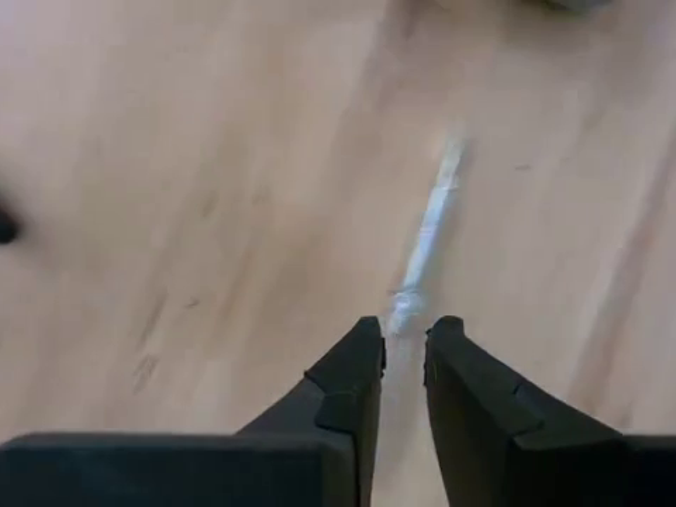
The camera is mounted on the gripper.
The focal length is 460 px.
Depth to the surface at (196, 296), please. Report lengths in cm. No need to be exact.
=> Its depth is about 16 cm.
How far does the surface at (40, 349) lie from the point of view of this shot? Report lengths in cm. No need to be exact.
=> 15 cm.
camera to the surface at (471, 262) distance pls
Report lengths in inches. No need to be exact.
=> Somewhere near 7 in.
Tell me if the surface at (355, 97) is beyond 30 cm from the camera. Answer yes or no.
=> no
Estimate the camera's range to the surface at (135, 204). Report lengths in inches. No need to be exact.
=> Roughly 6 in from the viewpoint.
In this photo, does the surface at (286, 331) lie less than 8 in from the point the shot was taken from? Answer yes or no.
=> yes
